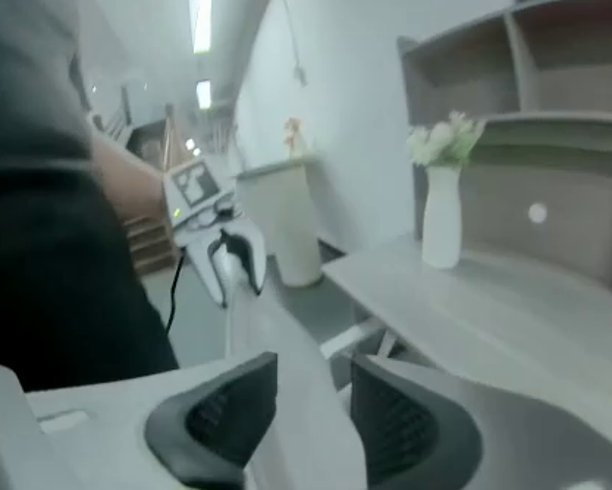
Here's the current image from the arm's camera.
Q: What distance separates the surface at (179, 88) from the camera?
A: 306.7 cm
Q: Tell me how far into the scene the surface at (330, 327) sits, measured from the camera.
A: 102.6 cm
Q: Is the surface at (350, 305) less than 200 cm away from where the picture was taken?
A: yes
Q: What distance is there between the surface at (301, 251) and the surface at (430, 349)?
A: 109.4 cm
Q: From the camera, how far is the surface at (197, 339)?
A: 111.9 cm
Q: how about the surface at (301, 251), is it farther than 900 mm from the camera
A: yes
